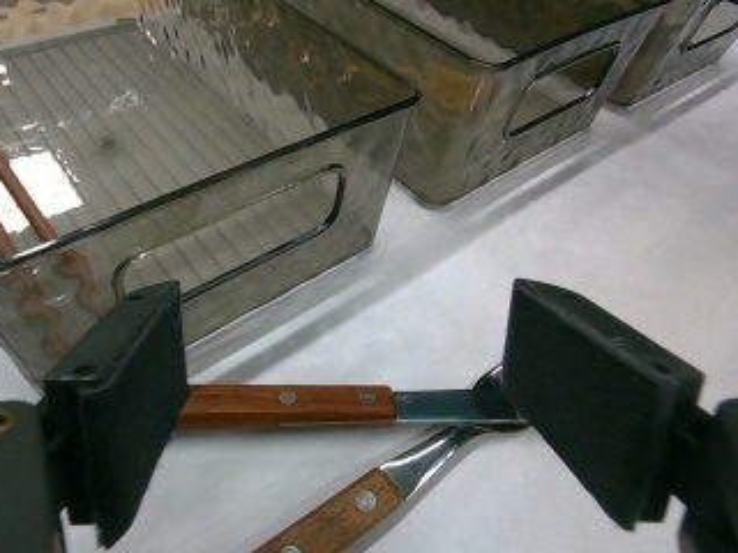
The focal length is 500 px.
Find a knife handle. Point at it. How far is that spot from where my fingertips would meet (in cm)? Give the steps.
Where the fingertips would meet: pixel (349, 310), depth ≈ 11.4 cm
Knife handle: pixel (250, 408), depth ≈ 16.5 cm
Ahead = object depth − fingertip depth = 16.5 − 11.4 = 5.1 cm
Right of the fingertips ≈ -2.8 cm
Down from the fingertips ≈ 3.6 cm
Total distance = √(ahead² + right² + down²) = √(5.1² + (-2.8)² + 3.6²) = 6.8 cm
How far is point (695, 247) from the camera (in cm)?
25.1
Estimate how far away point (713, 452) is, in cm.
6.0
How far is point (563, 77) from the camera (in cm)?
29.7
